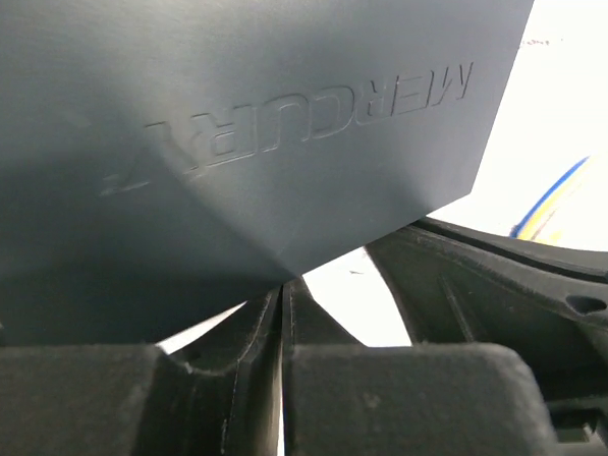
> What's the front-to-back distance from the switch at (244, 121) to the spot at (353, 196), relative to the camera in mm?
~35 mm
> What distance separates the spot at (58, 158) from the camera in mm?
~66 mm
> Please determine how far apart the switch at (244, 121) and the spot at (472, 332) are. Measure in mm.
~111 mm
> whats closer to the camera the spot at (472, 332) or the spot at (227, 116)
the spot at (227, 116)
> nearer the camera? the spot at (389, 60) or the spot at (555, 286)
the spot at (389, 60)
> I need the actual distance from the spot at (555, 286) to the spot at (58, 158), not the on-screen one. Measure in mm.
~135 mm
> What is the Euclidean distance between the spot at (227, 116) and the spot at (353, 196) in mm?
~50 mm
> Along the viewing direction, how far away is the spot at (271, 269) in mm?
~110 mm
